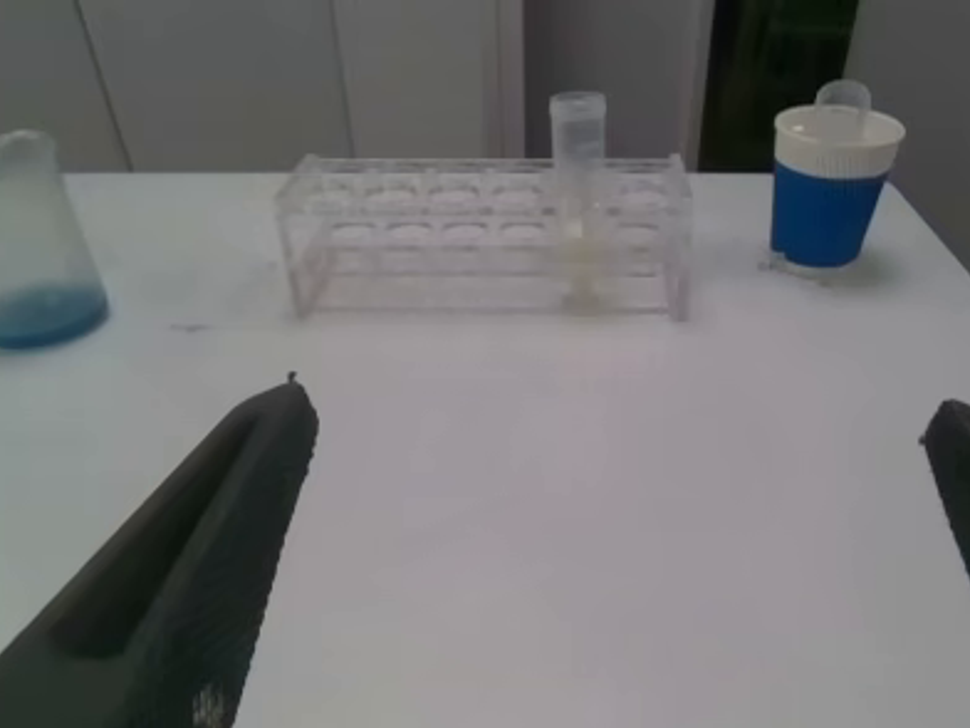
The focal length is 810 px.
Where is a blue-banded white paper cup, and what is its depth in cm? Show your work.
Position in the image: (837, 137)
Edges: (833, 264), (842, 81)
Apparent size = √((842 − 833)² + (264 − 81)²) = 183 px
Physical size ≈ 11.3 cm
Depth = focal length × physical size / apparent size = 810 × 11.3 / 183 = 50.0 cm
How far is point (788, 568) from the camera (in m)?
0.33
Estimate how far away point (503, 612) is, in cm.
31.6
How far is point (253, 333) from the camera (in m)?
0.48
